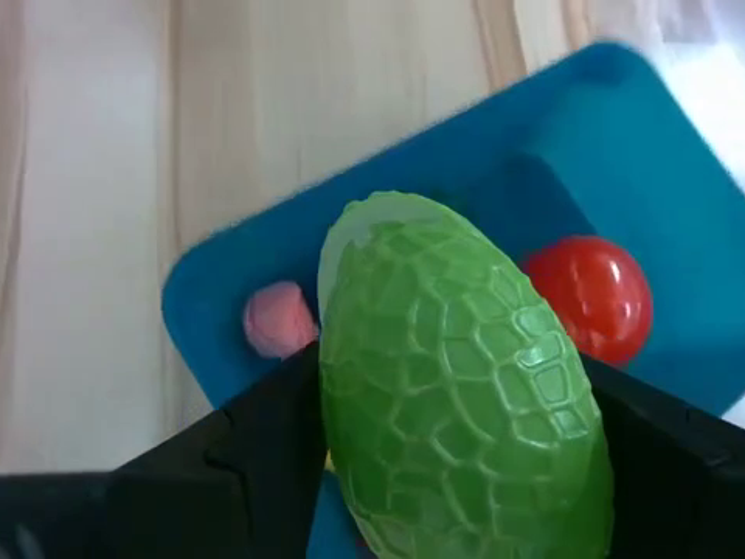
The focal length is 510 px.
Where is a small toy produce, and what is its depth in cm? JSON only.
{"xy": [461, 416], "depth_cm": 7.2}
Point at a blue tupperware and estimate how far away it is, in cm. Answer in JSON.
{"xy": [576, 156], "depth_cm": 22.4}
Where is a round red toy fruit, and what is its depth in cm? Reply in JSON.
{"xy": [585, 274], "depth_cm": 17.8}
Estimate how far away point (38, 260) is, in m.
0.184
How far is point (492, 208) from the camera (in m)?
0.227
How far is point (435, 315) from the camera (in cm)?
7.6
